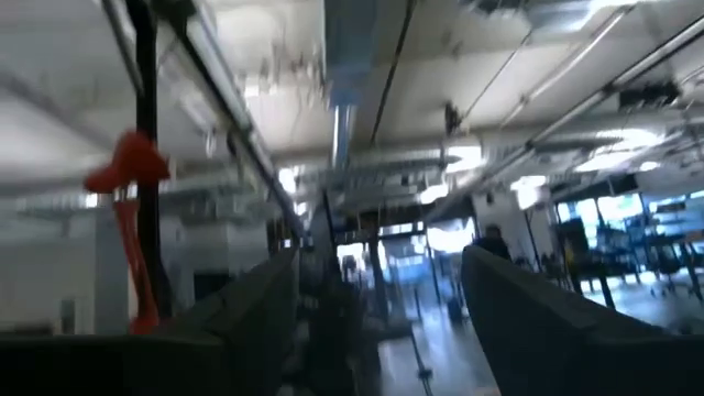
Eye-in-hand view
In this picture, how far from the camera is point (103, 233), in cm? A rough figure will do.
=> 424 cm.
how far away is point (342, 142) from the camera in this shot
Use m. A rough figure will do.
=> 3.89 m.
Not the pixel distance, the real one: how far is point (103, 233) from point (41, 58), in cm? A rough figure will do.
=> 262 cm.
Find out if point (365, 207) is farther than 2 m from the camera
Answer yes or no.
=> Yes.
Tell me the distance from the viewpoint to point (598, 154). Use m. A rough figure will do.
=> 4.94 m.
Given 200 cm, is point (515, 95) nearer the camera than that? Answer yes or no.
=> No.
